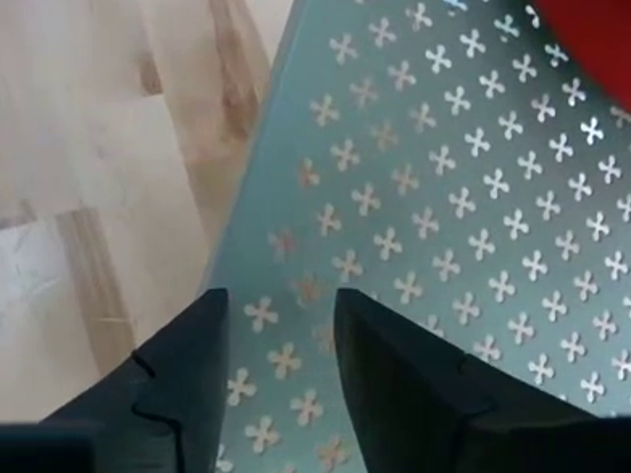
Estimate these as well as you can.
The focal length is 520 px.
Give me the range from the camera to the spot at (x=196, y=420). Answer in cm. Leave out the unit. -> 6.9
How far does the spot at (x=220, y=380) lie from the point of view of this shot (cm)? Leave out the unit. -> 9.0
which one closer to camera, the spot at (x=539, y=147) or the spot at (x=363, y=304)? -> spot at (x=363, y=304)
How far is the spot at (x=220, y=380) to the spot at (x=470, y=325) (cm)? Leave out the unit. -> 6.6
Who's farther from the camera here, the spot at (x=192, y=46) or the spot at (x=425, y=71)? -> spot at (x=192, y=46)
What is the distance between the camera and the spot at (x=470, y=325) (cm)? Leave out the unit. -> 13.0
The spot at (x=363, y=304) is how far from the spot at (x=192, y=46) (cm)? Leave out the unit. -> 19.2
